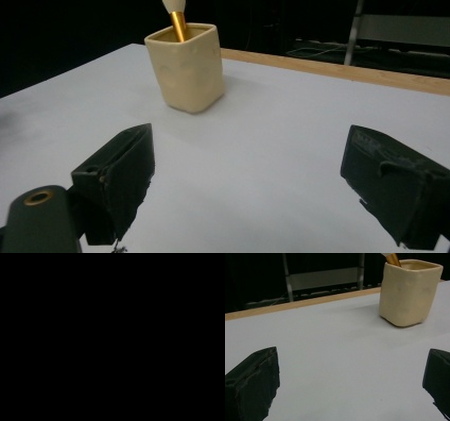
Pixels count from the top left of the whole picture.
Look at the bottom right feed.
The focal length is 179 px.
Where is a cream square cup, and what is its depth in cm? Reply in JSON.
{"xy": [410, 291], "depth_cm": 31.3}
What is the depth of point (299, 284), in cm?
170.0
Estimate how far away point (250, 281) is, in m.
1.915
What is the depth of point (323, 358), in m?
0.290
